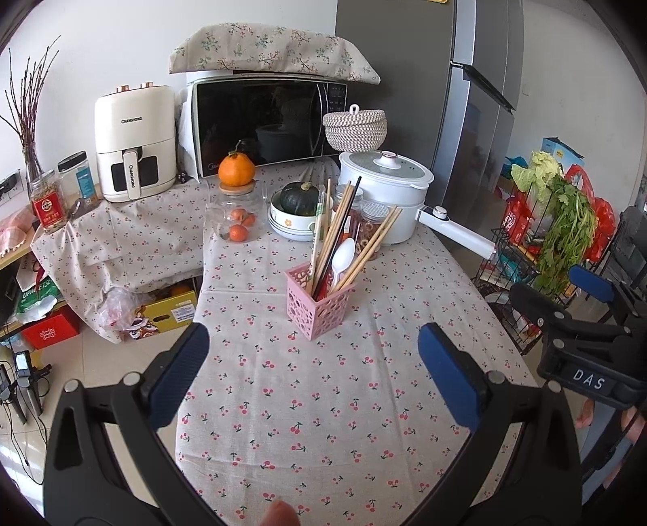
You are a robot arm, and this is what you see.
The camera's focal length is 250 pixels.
Query: Is the surface at x=303, y=130 farther from the camera than the surface at x=442, y=225?
Options: No | Yes
Result: Yes
Query: How far do you reckon the surface at x=418, y=78 is from the surface at x=342, y=74?
Options: 0.255 metres | 0.058 metres | 0.028 metres | 0.122 metres
Result: 0.255 metres
Query: So how far away from us is the surface at x=342, y=74 in this picture?
Options: 1.209 metres | 0.559 metres
Result: 0.559 metres
Query: What's the range from the camera to the surface at x=495, y=300?
Options: 0.547 metres | 0.341 metres
Result: 0.547 metres
Query: Depth of the surface at x=213, y=177 minus depth of the surface at x=284, y=462?
Options: 0.864 metres | 1.835 metres | 0.407 metres
Result: 0.407 metres
Query: In three-dimensional space, how far apart are the surface at x=284, y=462 and the surface at x=213, y=177?
Options: 0.663 metres | 0.346 metres | 0.180 metres | 0.094 metres
Result: 0.663 metres
Query: Please tell me the depth of the surface at x=418, y=78 as seen from the camera.
Options: 1.191 metres | 0.583 metres | 2.432 metres | 4.968 metres
Result: 0.583 metres
